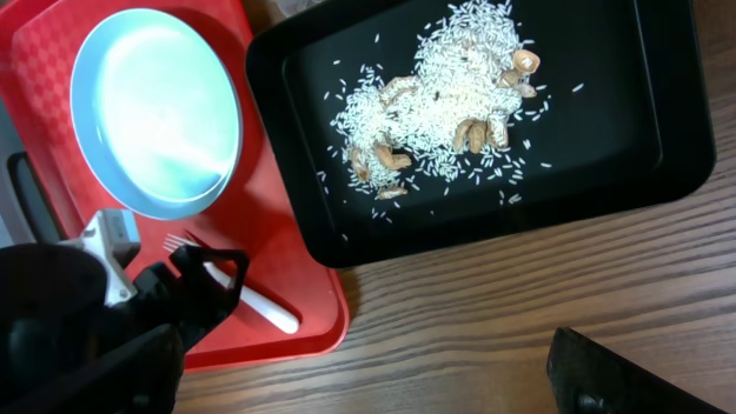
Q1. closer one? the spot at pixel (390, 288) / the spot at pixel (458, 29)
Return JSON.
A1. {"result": "spot at pixel (458, 29)"}

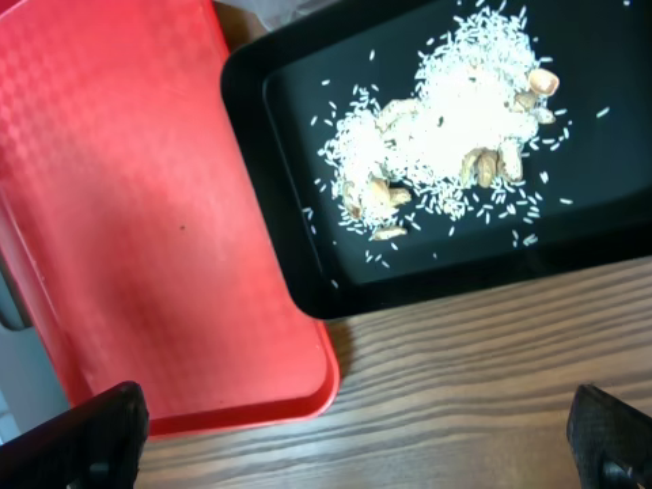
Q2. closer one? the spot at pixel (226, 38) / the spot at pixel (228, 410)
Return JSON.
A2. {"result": "spot at pixel (226, 38)"}

